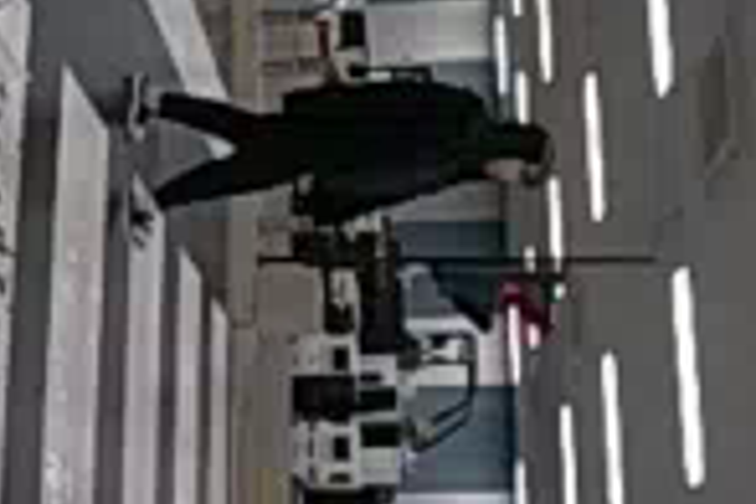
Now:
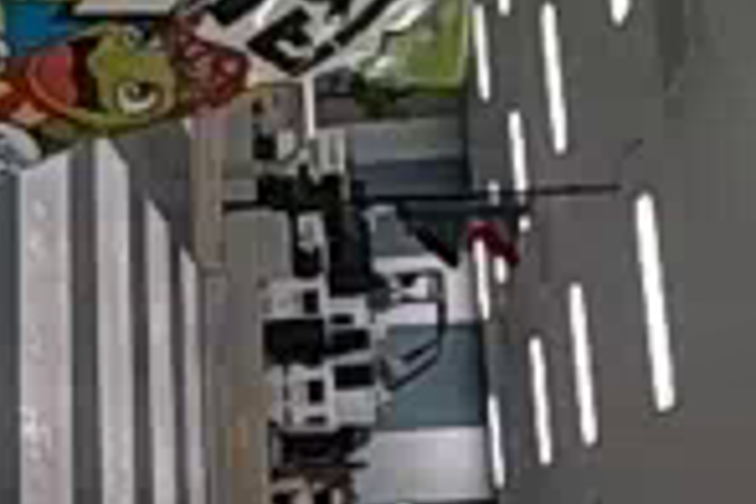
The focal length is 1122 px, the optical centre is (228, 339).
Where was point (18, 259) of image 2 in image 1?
[49, 305]
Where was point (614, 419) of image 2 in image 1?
[643, 493]
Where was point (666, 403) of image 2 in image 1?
[696, 481]
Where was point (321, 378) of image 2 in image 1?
[347, 435]
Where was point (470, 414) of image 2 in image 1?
[496, 479]
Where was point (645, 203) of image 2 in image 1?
[681, 276]
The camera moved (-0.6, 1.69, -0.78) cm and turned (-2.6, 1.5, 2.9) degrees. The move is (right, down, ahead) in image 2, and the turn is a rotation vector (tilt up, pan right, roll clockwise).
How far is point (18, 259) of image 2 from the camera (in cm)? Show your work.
In image 1: (49, 305)
Lens distortion: small
With the camera's turn undone = (49, 305) rotated by (2.6, -1.5, -2.9) degrees = (16, 264)
Disparity in y = 264 - 259 = 5 px, too small to triangulate
Depth ≈ 335.9 cm
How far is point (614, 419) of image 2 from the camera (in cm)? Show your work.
In image 1: (643, 493)
Lens distortion: small
With the camera's turn undone = (643, 493) rotated by (2.6, -1.5, -2.9) degrees = (614, 420)
Disparity in y = 420 - 419 = 1 px, too small to triangulate
Depth ≈ 781.2 cm
